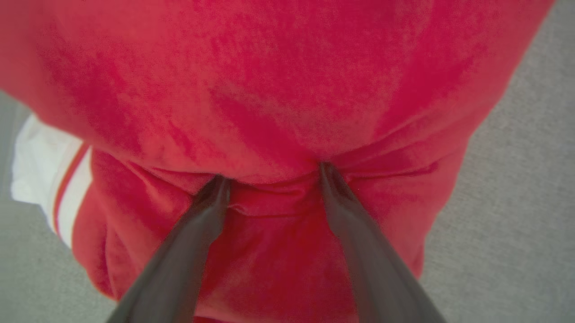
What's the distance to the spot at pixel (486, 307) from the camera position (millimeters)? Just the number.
116

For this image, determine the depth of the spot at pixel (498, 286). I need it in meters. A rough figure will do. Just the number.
0.12

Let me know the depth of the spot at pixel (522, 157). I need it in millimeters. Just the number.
112

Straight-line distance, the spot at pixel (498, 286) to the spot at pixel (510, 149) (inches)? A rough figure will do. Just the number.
3

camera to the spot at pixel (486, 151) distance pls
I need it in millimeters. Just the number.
112

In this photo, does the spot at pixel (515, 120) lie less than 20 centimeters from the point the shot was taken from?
Yes.

